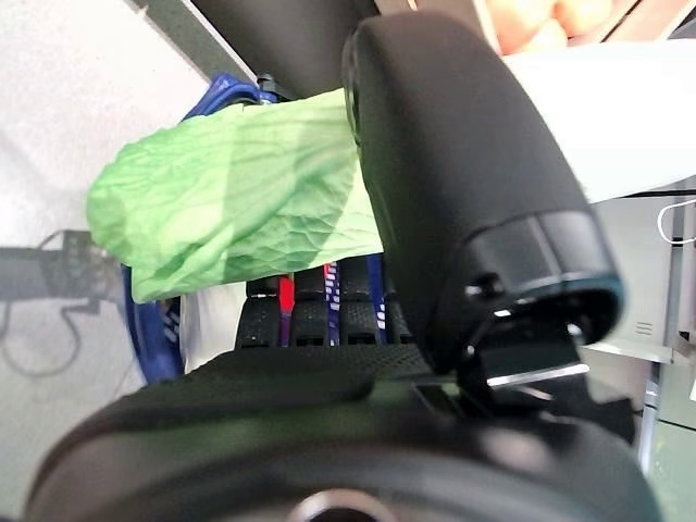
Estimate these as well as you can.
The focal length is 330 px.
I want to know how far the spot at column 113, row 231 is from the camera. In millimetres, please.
128 mm
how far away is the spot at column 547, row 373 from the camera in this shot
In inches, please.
1.9 in
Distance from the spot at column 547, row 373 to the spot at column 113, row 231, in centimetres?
14.7 cm
